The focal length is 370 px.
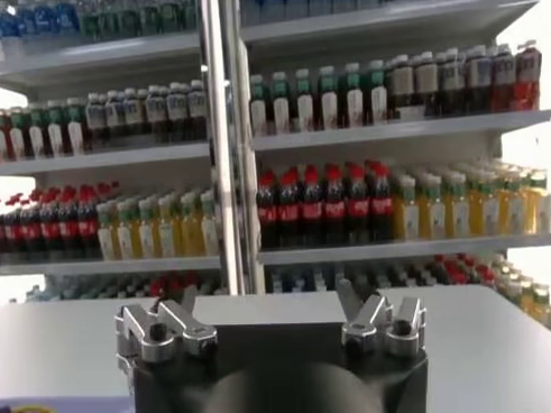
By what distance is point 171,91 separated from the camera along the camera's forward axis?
1.184 m

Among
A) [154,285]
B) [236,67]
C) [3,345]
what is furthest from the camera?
[154,285]

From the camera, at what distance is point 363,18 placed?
111.2cm

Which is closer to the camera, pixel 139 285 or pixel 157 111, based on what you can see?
pixel 157 111

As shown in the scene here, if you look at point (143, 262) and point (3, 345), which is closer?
point (3, 345)

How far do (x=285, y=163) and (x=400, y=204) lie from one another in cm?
48.8

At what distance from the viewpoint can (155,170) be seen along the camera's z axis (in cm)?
151.0

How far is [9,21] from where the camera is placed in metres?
1.226

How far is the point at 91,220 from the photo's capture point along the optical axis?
1.219 meters

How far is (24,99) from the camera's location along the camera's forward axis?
1578 millimetres

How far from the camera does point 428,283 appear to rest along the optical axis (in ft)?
3.880

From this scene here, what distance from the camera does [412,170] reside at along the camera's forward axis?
4.209ft

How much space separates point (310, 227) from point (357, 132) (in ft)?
1.036

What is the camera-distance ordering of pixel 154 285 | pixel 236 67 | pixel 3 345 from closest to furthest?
pixel 3 345
pixel 236 67
pixel 154 285

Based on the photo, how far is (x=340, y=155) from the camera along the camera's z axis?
4.751 feet

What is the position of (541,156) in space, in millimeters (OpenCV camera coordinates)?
(847, -159, 1219)

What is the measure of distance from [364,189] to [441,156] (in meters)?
0.493

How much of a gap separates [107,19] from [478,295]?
129.8cm

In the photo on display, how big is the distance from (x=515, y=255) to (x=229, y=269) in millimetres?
1043

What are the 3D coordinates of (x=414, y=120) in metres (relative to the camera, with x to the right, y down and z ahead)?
(0.417, -0.258, 1.139)

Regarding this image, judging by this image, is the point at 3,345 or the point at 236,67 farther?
the point at 236,67

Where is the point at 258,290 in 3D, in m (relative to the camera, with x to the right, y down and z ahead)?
(-0.053, 0.260, 1.153)

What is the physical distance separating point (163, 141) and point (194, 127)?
0.386ft
